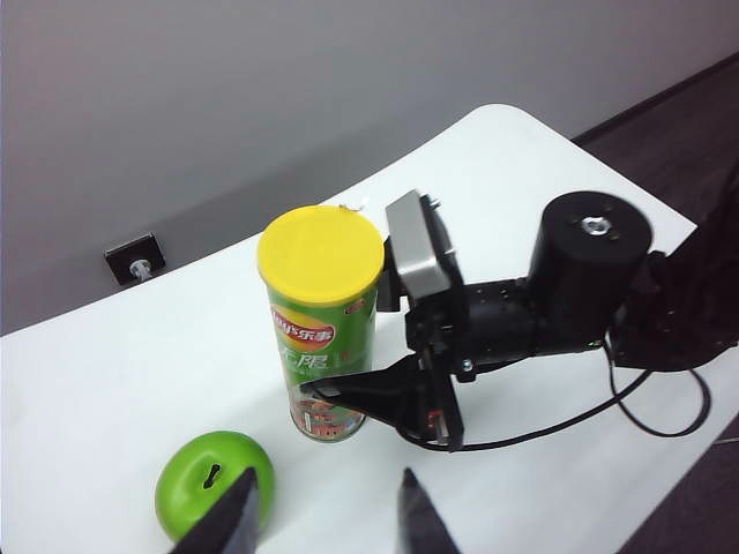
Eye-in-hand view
(1) How broad is the lid, in centimetres? Roughly is fine. Just the number.
Solution: 7
(2) From where this photo was taken, how far away is the lid, in centimetres? Roughly is fine. Just the number.
Solution: 30
